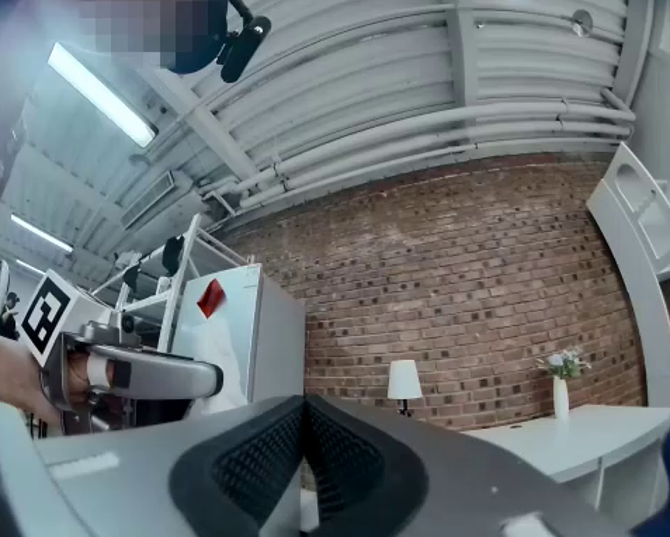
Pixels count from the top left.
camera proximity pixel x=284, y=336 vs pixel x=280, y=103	pixel x=284, y=336
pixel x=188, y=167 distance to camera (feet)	6.0
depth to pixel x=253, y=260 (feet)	5.6
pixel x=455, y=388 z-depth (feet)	3.1
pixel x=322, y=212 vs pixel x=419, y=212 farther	pixel x=322, y=212
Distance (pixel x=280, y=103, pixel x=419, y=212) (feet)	4.5
